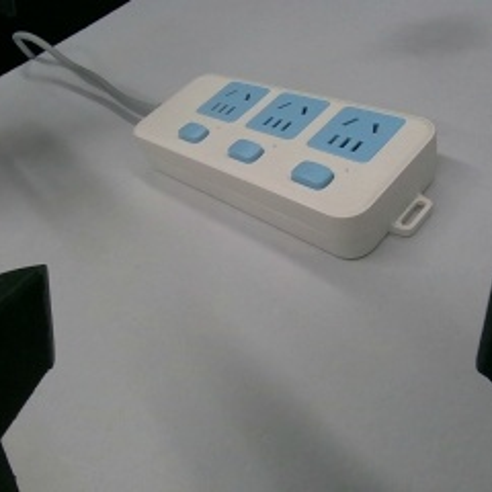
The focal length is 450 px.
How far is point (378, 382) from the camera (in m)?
0.160
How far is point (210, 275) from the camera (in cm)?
21.7
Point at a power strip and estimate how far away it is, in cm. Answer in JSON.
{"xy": [320, 160], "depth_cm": 20.2}
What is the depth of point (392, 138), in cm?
19.6
